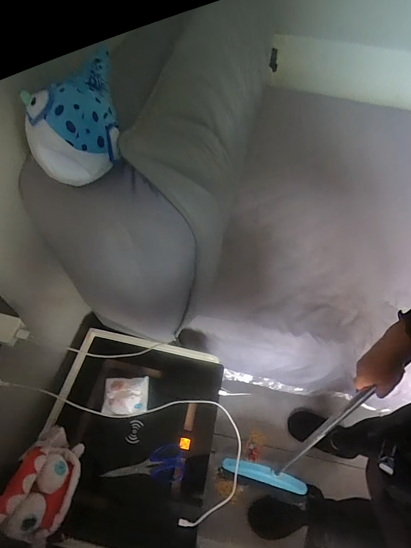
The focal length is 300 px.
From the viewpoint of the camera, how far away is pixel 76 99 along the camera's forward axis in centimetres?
38.4

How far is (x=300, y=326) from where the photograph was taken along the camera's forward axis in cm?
98.4

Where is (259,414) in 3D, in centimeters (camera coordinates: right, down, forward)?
(20.8, 54.0, 115.4)

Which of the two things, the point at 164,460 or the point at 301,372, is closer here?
the point at 164,460

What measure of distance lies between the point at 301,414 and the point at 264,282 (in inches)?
20.87

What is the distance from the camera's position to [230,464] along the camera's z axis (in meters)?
0.912

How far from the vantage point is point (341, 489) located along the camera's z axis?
101.8 centimetres

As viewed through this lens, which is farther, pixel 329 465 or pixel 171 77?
pixel 329 465

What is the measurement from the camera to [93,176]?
44.3 cm

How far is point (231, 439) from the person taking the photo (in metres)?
1.083

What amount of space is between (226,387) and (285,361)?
301 millimetres

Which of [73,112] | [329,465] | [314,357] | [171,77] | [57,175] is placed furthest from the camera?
[329,465]

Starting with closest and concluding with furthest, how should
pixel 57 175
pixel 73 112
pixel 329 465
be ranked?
1. pixel 73 112
2. pixel 57 175
3. pixel 329 465

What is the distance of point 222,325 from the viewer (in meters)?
0.946

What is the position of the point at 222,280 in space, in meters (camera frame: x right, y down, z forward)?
(0.064, 0.024, 1.100)

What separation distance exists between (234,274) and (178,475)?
0.657 meters

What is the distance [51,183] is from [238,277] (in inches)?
31.14

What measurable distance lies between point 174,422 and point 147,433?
0.076 metres

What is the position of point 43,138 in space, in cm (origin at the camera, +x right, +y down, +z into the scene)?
(-21.5, -18.0, 40.1)

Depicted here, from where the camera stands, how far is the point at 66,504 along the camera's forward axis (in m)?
0.548

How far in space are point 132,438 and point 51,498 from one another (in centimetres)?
22.4

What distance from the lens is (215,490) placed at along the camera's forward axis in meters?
0.961

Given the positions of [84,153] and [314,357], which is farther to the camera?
[314,357]
